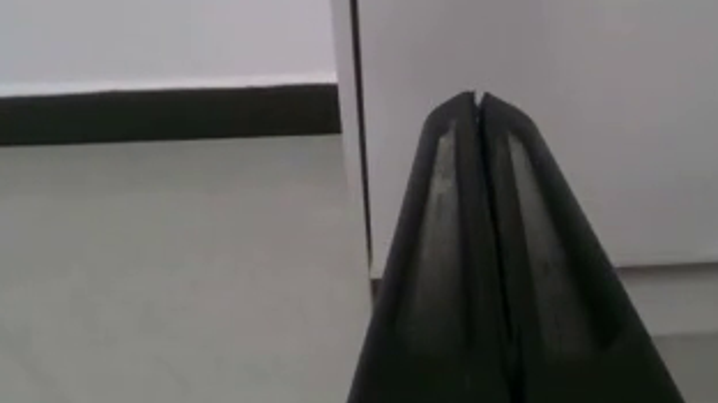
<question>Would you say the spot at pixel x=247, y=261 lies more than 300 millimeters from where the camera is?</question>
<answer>Yes.</answer>
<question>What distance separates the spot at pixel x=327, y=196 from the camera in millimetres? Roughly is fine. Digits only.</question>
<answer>662</answer>
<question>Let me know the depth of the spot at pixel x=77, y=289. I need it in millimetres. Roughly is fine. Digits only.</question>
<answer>630</answer>
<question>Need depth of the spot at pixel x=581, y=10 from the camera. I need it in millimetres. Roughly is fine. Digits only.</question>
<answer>314</answer>
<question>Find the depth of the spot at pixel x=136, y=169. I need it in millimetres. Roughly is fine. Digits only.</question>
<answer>686</answer>
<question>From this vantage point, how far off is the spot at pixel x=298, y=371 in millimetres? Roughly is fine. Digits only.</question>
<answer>588</answer>
